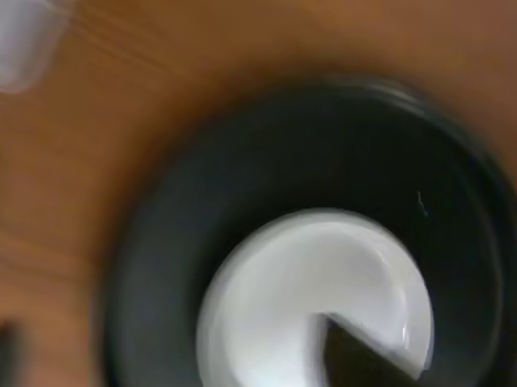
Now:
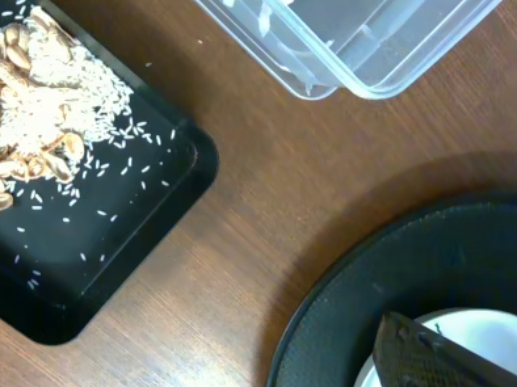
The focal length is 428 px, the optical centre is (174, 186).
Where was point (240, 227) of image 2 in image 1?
[8, 242]
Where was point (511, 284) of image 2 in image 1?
[323, 186]
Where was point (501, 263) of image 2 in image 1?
[303, 169]
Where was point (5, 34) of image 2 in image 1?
out of view
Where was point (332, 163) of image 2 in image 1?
[74, 139]
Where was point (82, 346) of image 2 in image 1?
out of view
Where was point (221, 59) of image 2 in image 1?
out of view
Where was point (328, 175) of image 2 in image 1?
[76, 152]
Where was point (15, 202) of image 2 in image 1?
out of view
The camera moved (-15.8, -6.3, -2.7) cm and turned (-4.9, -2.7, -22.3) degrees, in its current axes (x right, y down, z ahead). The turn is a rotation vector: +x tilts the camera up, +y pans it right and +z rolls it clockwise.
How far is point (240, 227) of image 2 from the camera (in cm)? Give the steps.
In image 1: (8, 242)
Lens distortion: small
Corrected for the turn = (8, 242) rotated by (4.9, 2.7, 22.3) degrees = (29, 143)
Disparity in x = 29 - 240 = -211 px
Pixels from centre = 29 - 174 = -145 px
Depth = (focal length × move right - pixels from centre × move ahead) / disparity = (428 × (-15.8) - (-145) × (-2.7)) / (-211) = (-6762.4 - 391.5) / (-211) = -7153.9 / (-211) = 33.9 cm
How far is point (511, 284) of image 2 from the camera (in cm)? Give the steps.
In image 1: (323, 186)
Lens distortion: too large to triangulate
Depth by eye ≈ 36.1 cm
